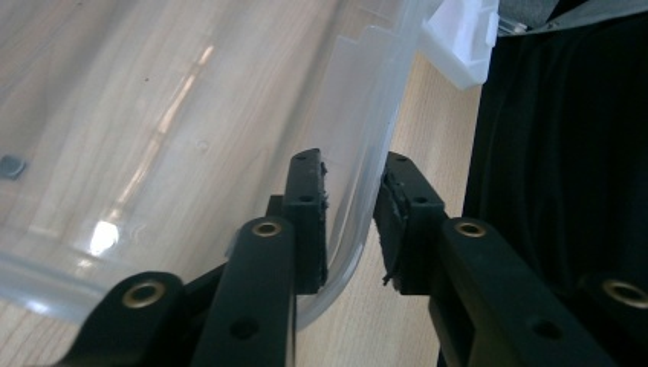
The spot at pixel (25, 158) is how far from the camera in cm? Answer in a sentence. That's 16.5 centimeters.
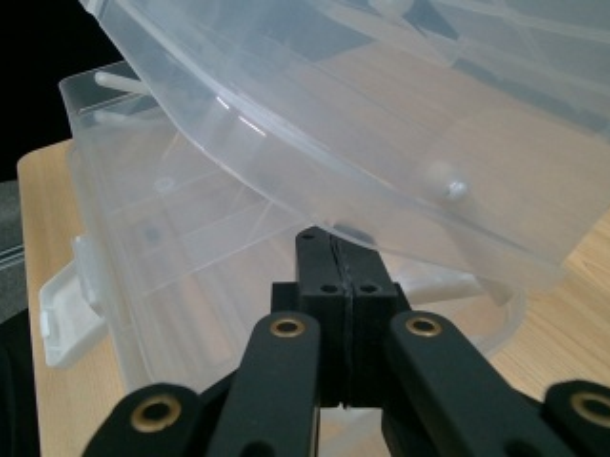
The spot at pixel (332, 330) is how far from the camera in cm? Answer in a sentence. That's 8.0 centimeters.
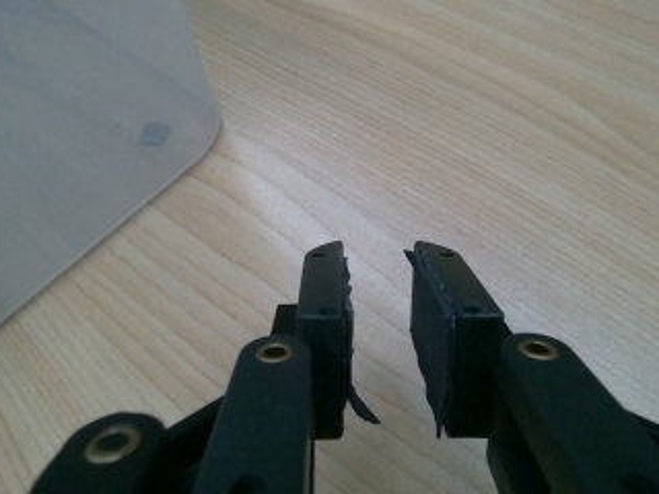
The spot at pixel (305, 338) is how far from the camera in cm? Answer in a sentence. That's 7.4 centimeters.
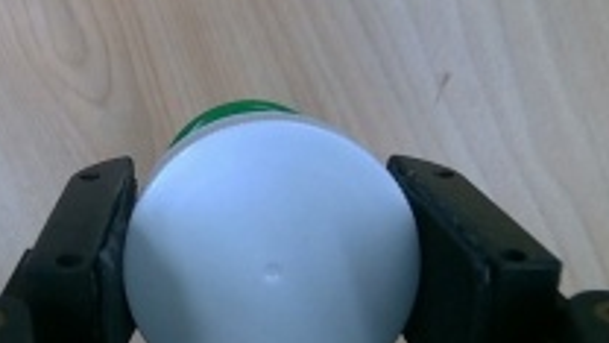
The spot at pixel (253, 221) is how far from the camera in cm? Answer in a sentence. That's 8.4 centimeters.
